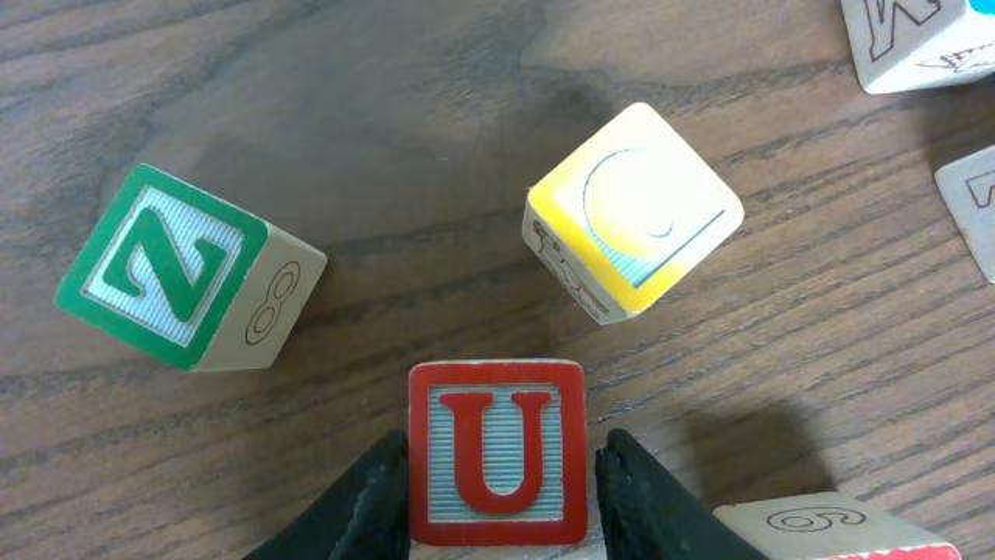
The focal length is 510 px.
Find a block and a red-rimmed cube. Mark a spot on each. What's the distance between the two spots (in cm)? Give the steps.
Block: at (192, 279), depth ~ 8.9 cm
Red-rimmed cube: at (495, 420), depth ~ 8.5 cm
Offset across the image ~ 5.9 cm
Depth offset = 8.9 - 8.5 = 0.4 cm
Total distance = sqrt(offset across the image**2 + depth offset**2) = sqrt(5.9**2 + 0.4**2) = 5.9 cm
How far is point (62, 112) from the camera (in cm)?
12.5
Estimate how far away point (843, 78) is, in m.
0.125
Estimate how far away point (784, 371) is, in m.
0.115
